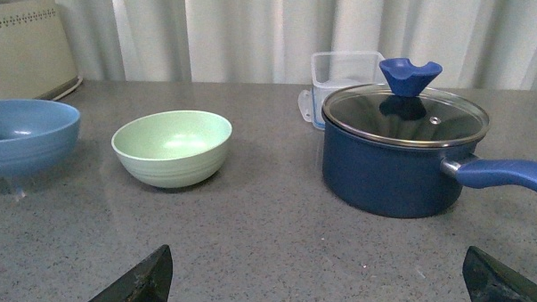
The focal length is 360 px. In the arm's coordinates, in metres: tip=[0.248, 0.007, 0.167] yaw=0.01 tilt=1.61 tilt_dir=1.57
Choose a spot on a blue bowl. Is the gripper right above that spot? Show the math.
Blue bowl: at (30, 142)
Spot straight below the gripper: below the picture
Offset right in the picture ~ -0.262 m
Offset up in the picture ~ 0.250 m
Picture right, in the arm's axes = (cos(yaw), sin(yaw)) = (cos(0.01), sin(0.01)) = (1.000, 0.010)
Picture up, in the arm's axes = (-sin(yaw), cos(yaw)) = (-0.010, 1.000)
Move = offset right * picture right + offset up * picture up = -0.262 * (1.000, 0.010) + 0.250 * (-0.010, 1.000) = (-0.265, 0.247) m
Goal = tip + move = (0.248, 0.007) + (-0.265, 0.247) = (-0.017, 0.254) m
Length of the move = sqrt((-0.265)**2 + 0.247**2) = 0.362 m
Lined up (within 0.02 m)? 0.362 >= 0.02, so no
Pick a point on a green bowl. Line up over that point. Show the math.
Green bowl: at (169, 149)
Spot straight below the gripper: below the picture
Offset right in the picture ~ -0.156 m
Offset up in the picture ~ 0.345 m
Picture right, in the arm's axes = (cos(yaw), sin(yaw)) = (cos(0.01), sin(0.01)) = (1.000, 0.010)
Picture up, in the arm's axes = (-sin(yaw), cos(yaw)) = (-0.010, 1.000)
Move = offset right * picture right + offset up * picture up = -0.156 * (1.000, 0.010) + 0.345 * (-0.010, 1.000) = (-0.159, 0.343) m
Goal = tip + move = (0.248, 0.007) + (-0.159, 0.343) = (0.089, 0.350) m
Length of the move = sqrt((-0.159)**2 + 0.343**2) = 0.378 m
Already lined up (within 0.02 m)? 0.378 >= 0.02, so no
